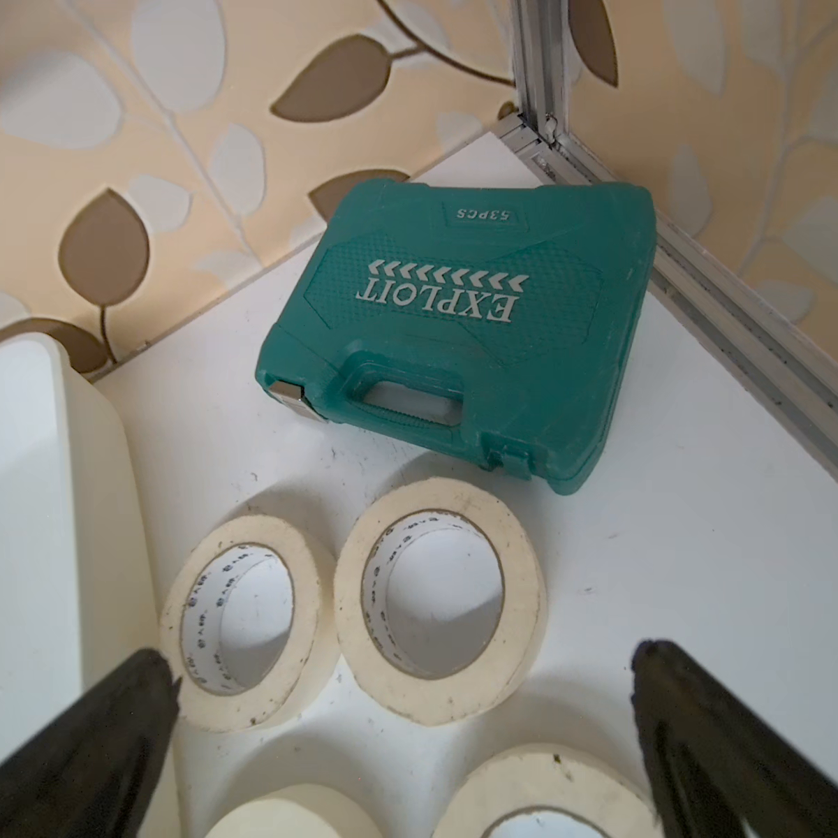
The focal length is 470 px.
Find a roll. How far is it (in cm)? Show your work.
Position in the image: (434, 504)
Opposite edges: (338, 632), (540, 568)
Apparent span = sqrt((540 - 338)^2 + (632 - 568)^2) = 212 px
Real span ≈ 11.4 cm
Distance from the camera = focal length * real span / apparent span = 470 * 11.4 / 212 = 25.3 cm
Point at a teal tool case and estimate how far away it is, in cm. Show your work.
Position in the image: (471, 295)
Opposite edges: (417, 444), (498, 189)
Apparent span = sqrt((498 - 417)^2 + (444 - 189)^2) = 268 px
Real span ≈ 17.8 cm
Distance from the camera = focal length * real span / apparent span = 470 * 17.8 / 268 = 31.2 cm
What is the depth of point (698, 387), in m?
0.285
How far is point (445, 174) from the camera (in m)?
0.449
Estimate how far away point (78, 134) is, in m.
0.349
